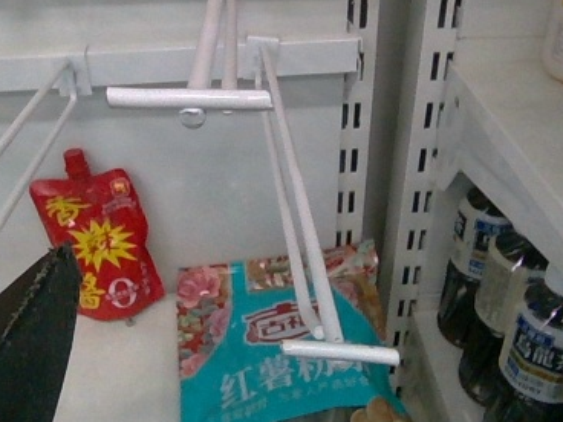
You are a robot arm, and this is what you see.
Operator: After going 0.1 m forward, am I still short of the teal noodle packet? Yes or no?
Robot: yes
Operator: Camera frame question: should the TCP go up or down to point at the teal noodle packet?
Robot: down
Operator: How far should you strafe to line up with the teal noodle packet? (Unit: m) Roughly is fine.
Robot: left 0.01 m
